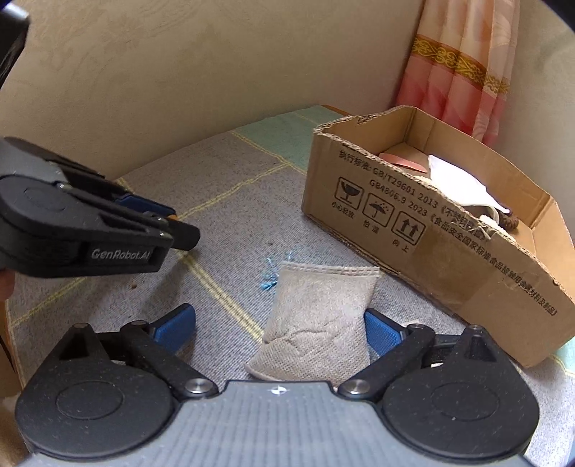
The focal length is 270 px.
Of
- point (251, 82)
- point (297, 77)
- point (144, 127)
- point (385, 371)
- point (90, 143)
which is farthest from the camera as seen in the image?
point (297, 77)

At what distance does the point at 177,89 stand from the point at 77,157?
0.447 ft

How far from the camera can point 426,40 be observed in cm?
48.8

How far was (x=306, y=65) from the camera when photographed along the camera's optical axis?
1.192ft

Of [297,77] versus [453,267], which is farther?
[297,77]

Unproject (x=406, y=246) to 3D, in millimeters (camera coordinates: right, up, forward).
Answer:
(87, 0, 168)

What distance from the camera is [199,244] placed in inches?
7.73

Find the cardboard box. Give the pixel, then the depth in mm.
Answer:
(431, 237), 151 mm

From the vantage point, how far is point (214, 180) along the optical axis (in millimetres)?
251

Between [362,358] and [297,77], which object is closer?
[362,358]

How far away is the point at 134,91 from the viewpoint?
0.217 m

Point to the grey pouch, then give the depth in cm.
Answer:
[316, 320], 13.0 cm

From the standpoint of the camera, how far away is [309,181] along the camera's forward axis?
199 mm

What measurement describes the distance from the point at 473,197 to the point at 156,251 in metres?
0.301

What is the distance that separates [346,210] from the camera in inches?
7.49

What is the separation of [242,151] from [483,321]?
29.1 cm

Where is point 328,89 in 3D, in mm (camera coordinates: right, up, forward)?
(94, 301, 442)

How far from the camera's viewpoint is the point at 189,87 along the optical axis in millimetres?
262

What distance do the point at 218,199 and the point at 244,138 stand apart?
0.126 metres
